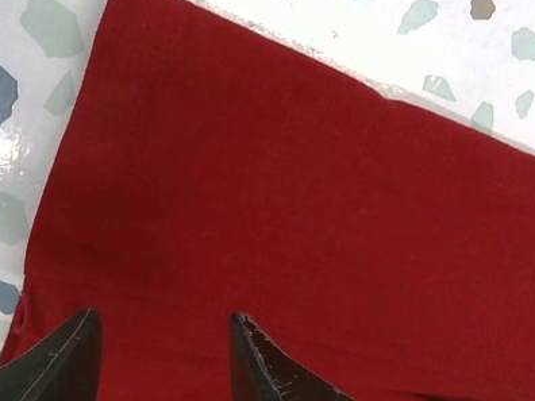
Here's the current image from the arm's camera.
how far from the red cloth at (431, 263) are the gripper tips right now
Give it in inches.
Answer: 4.8
